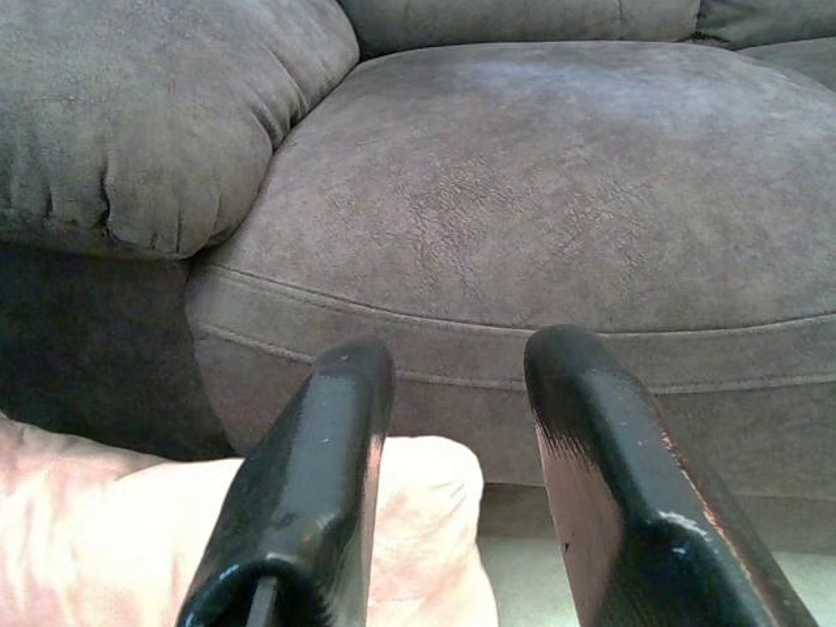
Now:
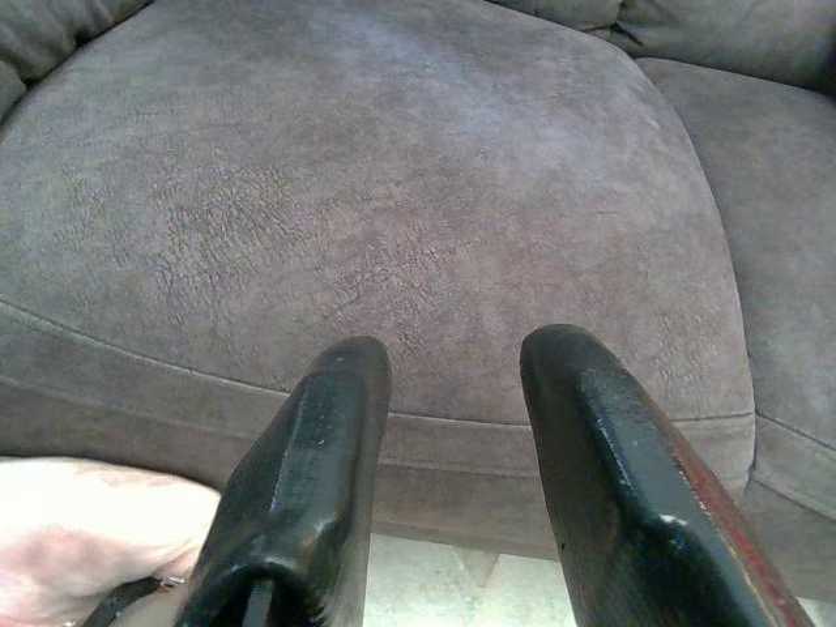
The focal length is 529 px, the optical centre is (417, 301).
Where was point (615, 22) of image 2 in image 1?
[696, 31]
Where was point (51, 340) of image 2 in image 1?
[336, 314]
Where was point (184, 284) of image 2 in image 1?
[433, 249]
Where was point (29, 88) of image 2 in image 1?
[273, 153]
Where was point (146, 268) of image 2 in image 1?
[400, 243]
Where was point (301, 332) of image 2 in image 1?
[537, 270]
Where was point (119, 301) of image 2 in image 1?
[385, 271]
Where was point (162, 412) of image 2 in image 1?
[425, 370]
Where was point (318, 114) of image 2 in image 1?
[494, 117]
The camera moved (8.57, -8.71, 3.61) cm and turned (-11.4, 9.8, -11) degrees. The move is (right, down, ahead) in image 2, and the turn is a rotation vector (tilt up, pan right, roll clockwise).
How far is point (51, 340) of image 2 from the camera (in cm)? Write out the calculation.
Match in image 1: (336, 314)
Lens distortion: small
Corrected for the turn = (336, 314) rotated by (11.4, -9.8, 11) degrees = (247, 181)
Shift in x = 247 − 51 = 196 px
Pixels from centre = 247 − 417 = -170 px
Depth = (focal length × move right − pixels from centre × move ahead) / shift = (529 × 8.57 − (-170) × 3.61) / 196 = (4533.53 − (-613.7)) / 196 = 5147.23 / 196 = 26.3 cm
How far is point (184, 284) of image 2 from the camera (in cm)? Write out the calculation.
Match in image 1: (433, 249)
Lens distortion: small
Corrected for the turn = (433, 249) rotated by (11.4, -9.8, 11) degrees = (362, 134)
Shift in x = 362 − 184 = 178 px
Pixels from centre = 362 − 417 = -55 px
Depth = (focal length × move right − pixels from centre × move ahead) / shift = (529 × 8.57 − (-55) × 3.61) / 178 = (4533.53 − (-198.55)) / 178 = 4732.08 / 178 = 26.6 cm
